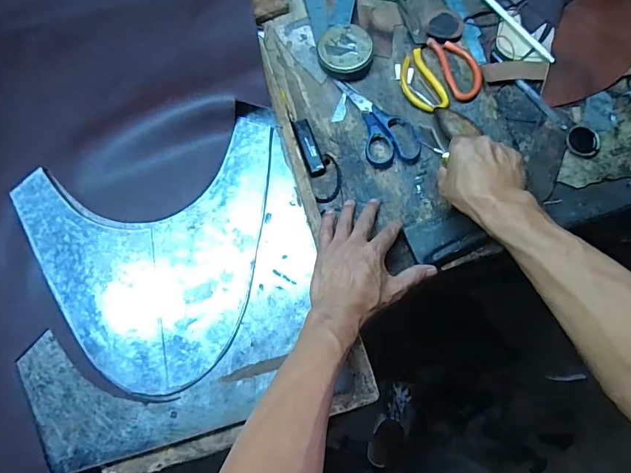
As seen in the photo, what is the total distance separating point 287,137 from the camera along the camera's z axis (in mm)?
545

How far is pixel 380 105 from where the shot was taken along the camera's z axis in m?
0.57

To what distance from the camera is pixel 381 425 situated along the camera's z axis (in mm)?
1212

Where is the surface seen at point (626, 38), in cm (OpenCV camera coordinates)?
(43.2, -27.6, 57.3)

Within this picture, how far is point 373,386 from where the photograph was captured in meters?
0.45

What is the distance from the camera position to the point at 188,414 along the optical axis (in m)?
0.46

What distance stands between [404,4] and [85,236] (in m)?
0.54

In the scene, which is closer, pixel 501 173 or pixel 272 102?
pixel 501 173

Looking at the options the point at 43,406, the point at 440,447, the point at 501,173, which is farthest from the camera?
the point at 440,447

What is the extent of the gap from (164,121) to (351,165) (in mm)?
251

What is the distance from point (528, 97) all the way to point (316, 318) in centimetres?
42.6

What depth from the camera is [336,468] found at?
1.18 metres

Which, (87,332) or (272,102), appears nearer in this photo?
(87,332)

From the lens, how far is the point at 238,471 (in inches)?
10.85

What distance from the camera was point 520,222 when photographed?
0.39m

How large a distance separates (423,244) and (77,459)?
18.10 inches

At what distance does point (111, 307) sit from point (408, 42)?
0.53 meters

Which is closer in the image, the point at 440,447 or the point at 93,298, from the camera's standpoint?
the point at 93,298

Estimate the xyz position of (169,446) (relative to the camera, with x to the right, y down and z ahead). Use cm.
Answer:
(-16.0, 23.1, 46.3)

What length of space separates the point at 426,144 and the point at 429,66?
119 mm

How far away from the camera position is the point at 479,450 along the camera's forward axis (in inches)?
47.03

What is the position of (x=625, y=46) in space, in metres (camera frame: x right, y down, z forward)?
(0.430, -0.263, 0.571)

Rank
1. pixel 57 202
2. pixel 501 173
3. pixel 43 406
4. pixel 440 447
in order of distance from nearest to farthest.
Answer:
pixel 501 173 → pixel 43 406 → pixel 57 202 → pixel 440 447
